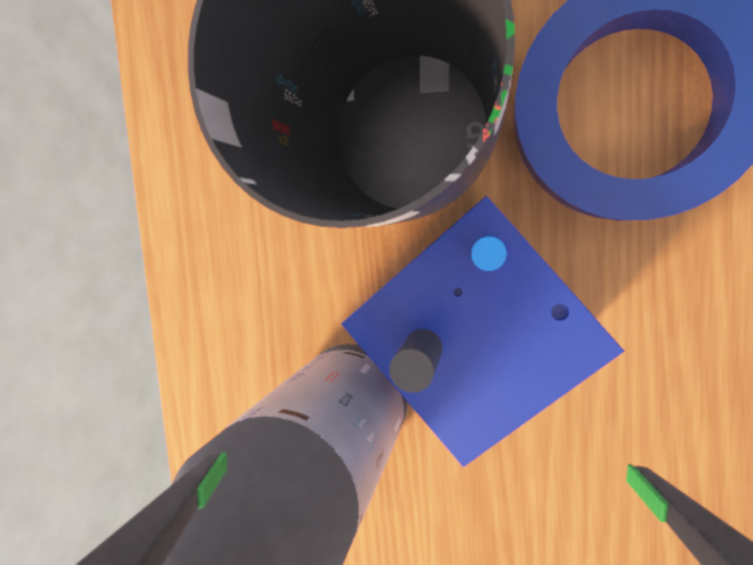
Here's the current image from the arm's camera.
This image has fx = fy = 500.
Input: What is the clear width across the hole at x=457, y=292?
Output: 0.4 centimeters.
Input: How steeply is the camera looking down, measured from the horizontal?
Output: 75°.
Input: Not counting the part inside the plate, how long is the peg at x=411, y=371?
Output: 3.7 centimeters.
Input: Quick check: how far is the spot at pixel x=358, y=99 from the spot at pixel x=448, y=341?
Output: 14.6 centimeters.
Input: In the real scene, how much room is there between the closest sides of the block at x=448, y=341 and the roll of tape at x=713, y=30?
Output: 2.6 centimeters.
